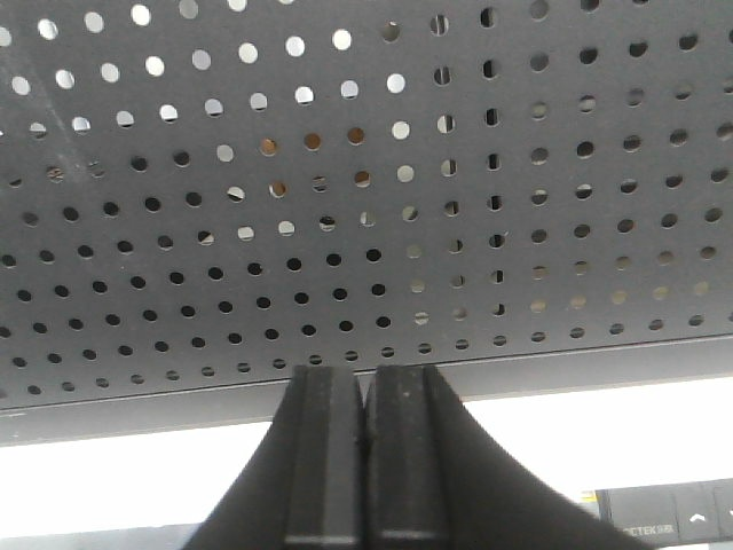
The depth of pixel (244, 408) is 0.256 m.
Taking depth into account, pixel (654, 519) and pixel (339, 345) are 0.146 m apart.
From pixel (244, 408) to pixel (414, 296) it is 0.095 m.
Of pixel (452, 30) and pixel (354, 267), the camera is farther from pixel (354, 267).
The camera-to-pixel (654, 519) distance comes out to 0.233 m.
